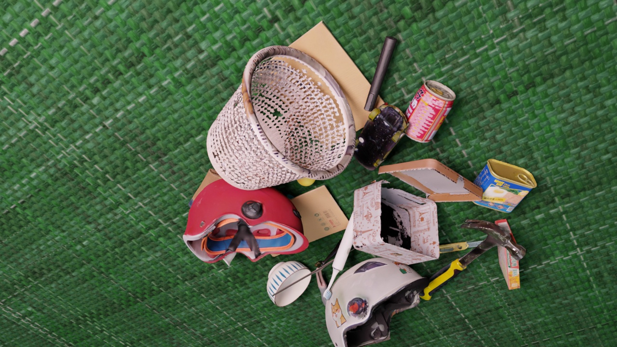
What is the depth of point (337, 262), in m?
0.987
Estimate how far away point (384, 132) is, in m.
0.800
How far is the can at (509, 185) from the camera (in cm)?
89.5
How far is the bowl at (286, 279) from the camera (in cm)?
108.2
